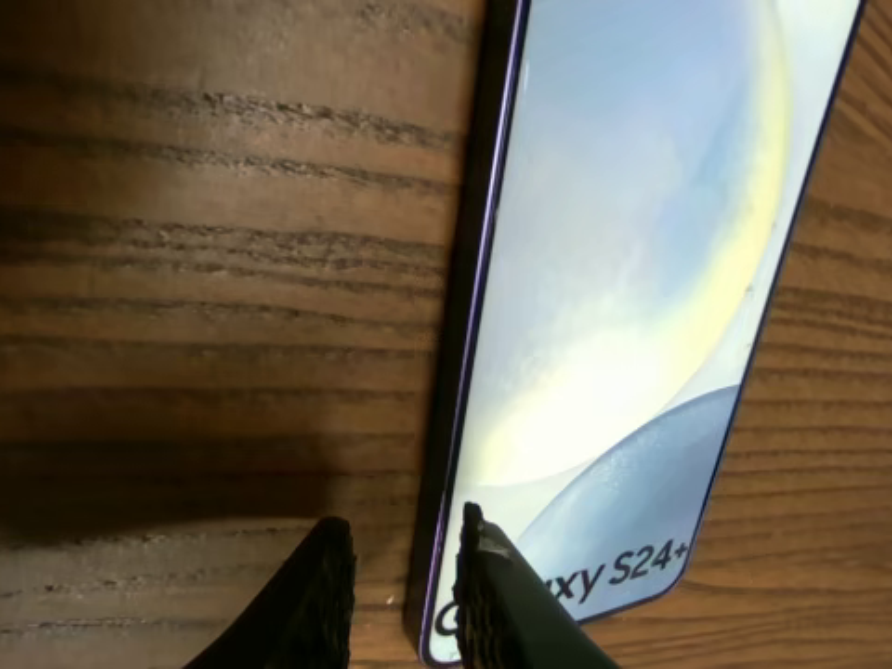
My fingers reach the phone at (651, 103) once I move 0.04 m right, 0.06 m up and 0.03 m forward.
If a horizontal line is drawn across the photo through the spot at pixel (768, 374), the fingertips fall below it.
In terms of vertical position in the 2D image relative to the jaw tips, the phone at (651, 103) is further up.
